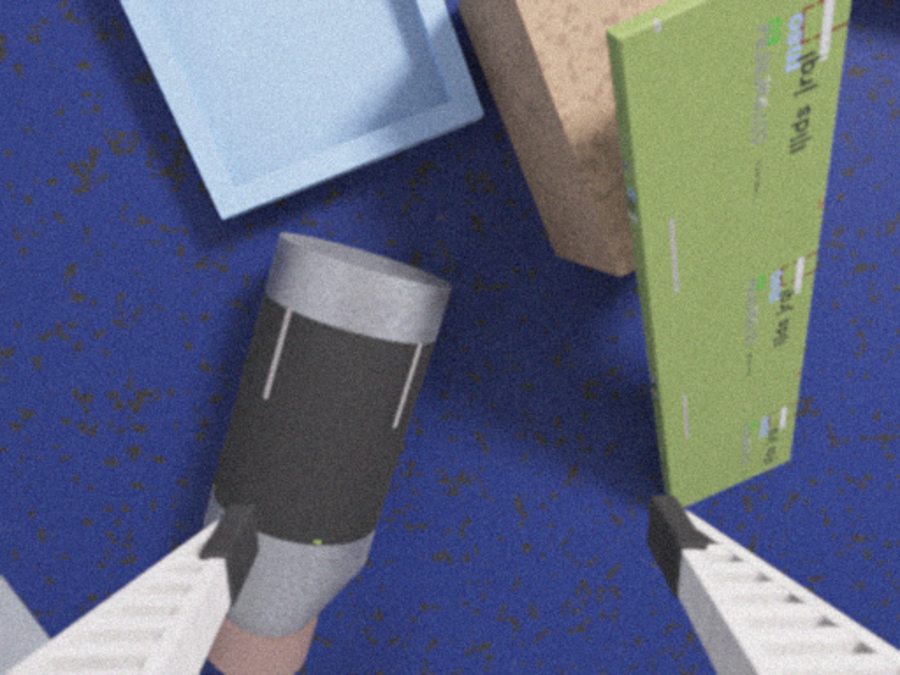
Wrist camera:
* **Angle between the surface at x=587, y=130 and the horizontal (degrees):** 0
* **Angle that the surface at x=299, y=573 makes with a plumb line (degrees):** 76
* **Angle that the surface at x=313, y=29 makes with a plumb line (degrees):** 90
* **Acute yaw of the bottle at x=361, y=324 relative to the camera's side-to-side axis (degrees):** 72
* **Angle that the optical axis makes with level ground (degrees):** 77
